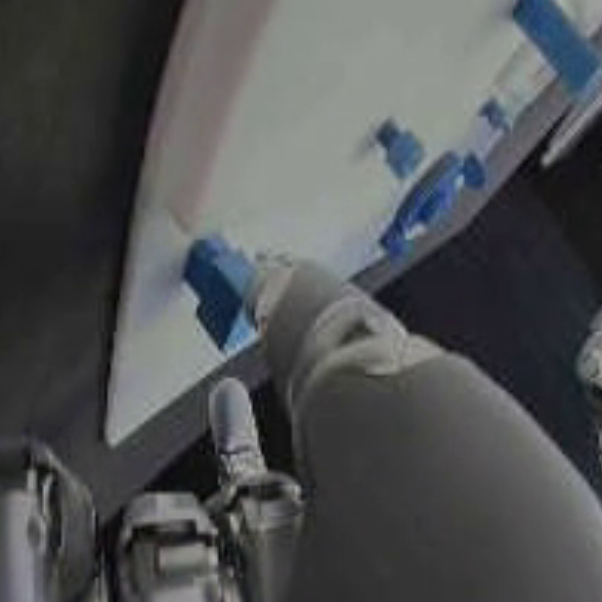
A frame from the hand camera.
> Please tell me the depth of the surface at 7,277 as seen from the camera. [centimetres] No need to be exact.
9 centimetres
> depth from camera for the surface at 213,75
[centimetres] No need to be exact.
9 centimetres
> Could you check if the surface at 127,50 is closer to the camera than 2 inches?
no
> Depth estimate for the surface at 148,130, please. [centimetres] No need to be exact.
10 centimetres
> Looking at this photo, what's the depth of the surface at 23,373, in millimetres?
115 millimetres
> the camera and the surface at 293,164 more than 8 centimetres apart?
yes
